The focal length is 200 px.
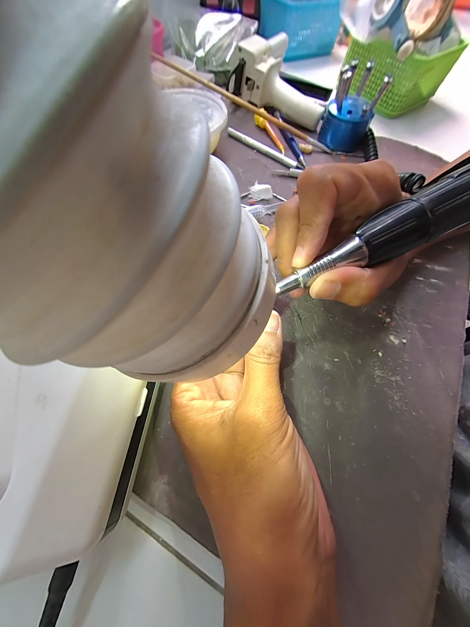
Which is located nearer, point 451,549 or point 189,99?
point 451,549

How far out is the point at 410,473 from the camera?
0.467ft

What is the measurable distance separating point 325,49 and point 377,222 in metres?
0.575

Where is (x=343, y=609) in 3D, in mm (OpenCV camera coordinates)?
(61, 166, 115)

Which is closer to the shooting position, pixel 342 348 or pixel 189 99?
pixel 342 348

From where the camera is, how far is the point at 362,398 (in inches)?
6.33

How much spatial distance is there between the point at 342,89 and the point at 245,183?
15.0 cm

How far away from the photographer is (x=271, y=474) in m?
0.079

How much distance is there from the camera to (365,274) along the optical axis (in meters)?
0.109

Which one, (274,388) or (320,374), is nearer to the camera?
(274,388)

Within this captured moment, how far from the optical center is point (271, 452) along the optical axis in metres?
0.082

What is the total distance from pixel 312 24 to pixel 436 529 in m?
0.708

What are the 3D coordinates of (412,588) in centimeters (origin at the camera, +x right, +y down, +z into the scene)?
(10.4, 16.1, 12.0)

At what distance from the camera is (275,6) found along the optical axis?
370 millimetres

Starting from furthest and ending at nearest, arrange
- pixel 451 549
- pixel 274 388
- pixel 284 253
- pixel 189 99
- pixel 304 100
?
pixel 304 100, pixel 189 99, pixel 451 549, pixel 284 253, pixel 274 388

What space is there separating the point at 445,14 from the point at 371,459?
1.917ft

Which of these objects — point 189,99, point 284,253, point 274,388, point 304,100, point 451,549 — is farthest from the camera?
point 304,100

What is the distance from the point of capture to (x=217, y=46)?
332 millimetres

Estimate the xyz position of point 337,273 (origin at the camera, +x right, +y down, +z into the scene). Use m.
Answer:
(0.054, -0.021, 0.108)

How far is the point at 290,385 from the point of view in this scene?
16.2cm

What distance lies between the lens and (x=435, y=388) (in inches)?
6.51

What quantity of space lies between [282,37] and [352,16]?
0.355 ft

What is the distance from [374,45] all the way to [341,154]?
17.4 cm
